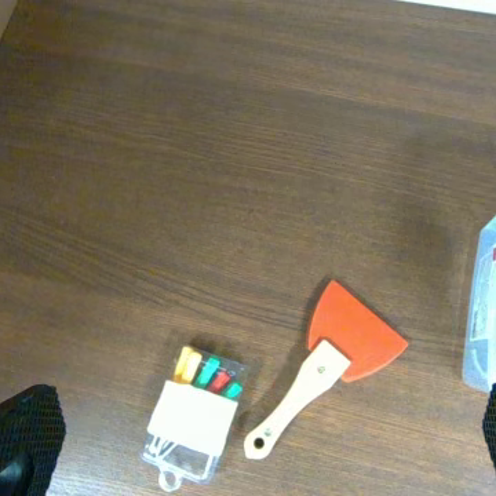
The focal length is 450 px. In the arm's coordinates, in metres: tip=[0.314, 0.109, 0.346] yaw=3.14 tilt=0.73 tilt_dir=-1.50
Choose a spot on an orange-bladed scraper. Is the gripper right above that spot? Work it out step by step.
Orange-bladed scraper: pixel (356, 345)
Going straight down, the gripper lands at: (297, 381)
Gap right in the image ≈ 0.057 m
Gap up in the image ≈ 0.035 m
Image right, in the arm's axes = (cos(yaw), sin(yaw)) = (cos(3.14), sin(3.14)) = (-1.000, 0.002)
Image up, in the arm's axes = (-sin(yaw), cos(yaw)) = (-0.002, -1.000)
Move = gap right × image right + gap up × image up = 0.057 × (-1.000, 0.002) + 0.035 × (-0.002, -1.000) = (-0.057, -0.035) m
Goal = tip + move = (0.314, 0.109) + (-0.057, -0.035) = (0.257, 0.074) m
Distance to move = √((-0.057)² + (-0.035)²) = 0.067 m
Lined up (within 0.02 m)? 0.067 ≥ 0.02, so no
